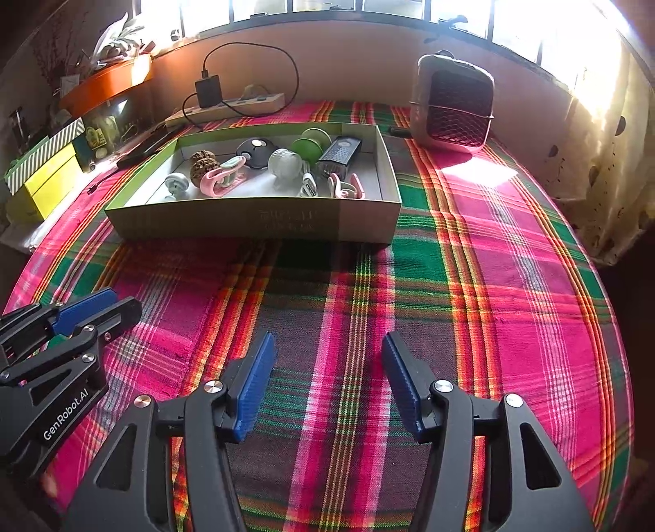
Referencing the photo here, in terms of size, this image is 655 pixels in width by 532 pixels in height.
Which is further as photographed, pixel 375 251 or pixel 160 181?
pixel 160 181

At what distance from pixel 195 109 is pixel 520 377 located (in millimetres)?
629

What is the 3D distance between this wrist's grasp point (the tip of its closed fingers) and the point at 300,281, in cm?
4.2

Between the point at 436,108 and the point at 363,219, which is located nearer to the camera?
the point at 363,219

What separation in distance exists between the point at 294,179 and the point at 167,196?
123mm

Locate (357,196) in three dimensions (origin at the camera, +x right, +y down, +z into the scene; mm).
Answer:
(24, -59, 181)

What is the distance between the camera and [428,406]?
0.067m

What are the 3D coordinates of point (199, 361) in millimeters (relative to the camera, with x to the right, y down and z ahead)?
(-68, 47, 118)

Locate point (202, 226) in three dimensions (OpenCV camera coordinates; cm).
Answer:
(-8.9, -3.5, 16.4)

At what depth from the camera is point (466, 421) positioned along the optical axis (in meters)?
0.056

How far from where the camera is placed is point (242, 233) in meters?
0.168

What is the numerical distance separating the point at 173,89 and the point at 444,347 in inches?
29.42

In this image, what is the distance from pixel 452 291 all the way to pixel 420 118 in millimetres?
234

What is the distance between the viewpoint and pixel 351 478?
84 mm

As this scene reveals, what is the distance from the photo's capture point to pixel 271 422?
0.100 meters

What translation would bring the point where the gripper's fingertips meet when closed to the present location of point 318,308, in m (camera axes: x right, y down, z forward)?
(-0.005, -0.018, 0.010)

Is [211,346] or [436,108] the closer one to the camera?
[211,346]

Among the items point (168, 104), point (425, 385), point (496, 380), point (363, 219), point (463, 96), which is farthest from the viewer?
point (168, 104)

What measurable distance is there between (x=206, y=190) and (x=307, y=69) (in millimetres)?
420

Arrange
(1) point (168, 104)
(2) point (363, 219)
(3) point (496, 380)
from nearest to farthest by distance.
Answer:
(3) point (496, 380)
(2) point (363, 219)
(1) point (168, 104)

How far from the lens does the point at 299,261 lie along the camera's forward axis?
0.160 m

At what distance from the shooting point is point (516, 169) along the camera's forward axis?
0.929 feet

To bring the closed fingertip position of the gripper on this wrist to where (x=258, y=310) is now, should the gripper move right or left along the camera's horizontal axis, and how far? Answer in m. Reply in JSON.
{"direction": "left", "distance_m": 0.039}

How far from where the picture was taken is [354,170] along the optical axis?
0.228m

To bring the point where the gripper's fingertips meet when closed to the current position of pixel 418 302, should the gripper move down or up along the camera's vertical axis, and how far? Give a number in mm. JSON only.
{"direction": "up", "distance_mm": 20}

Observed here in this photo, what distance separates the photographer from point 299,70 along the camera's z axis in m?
0.402

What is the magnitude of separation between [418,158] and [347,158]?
0.379 feet
